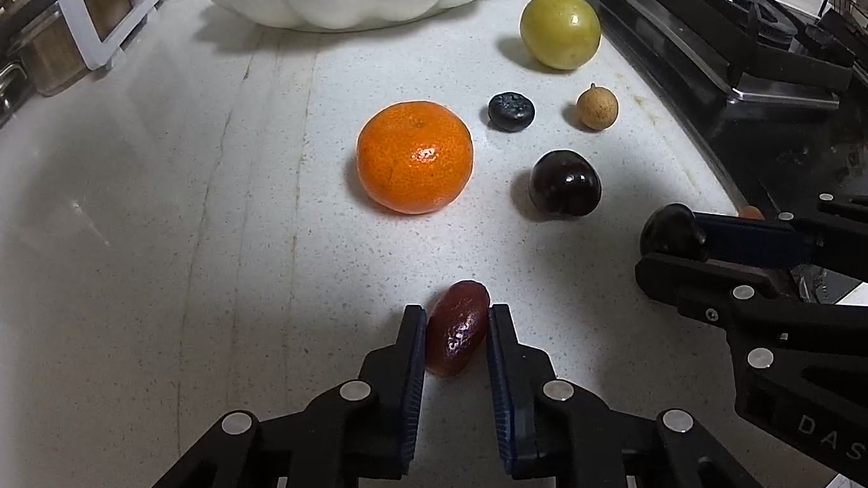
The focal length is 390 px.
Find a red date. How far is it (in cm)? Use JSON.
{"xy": [457, 335], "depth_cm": 11.3}
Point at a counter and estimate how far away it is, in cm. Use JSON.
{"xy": [140, 262], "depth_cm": 13.7}
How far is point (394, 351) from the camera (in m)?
0.095
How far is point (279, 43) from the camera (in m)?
0.244
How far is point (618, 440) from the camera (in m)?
0.060
